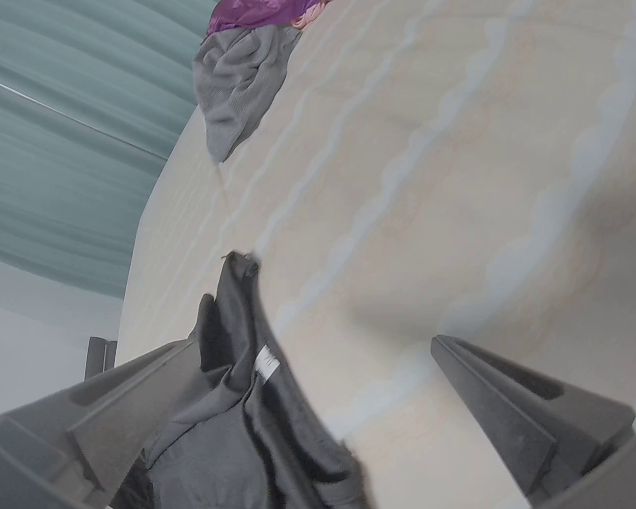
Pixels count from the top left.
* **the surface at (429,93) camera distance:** 5 inches
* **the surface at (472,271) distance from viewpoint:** 4 inches
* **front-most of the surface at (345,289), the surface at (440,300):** the surface at (440,300)
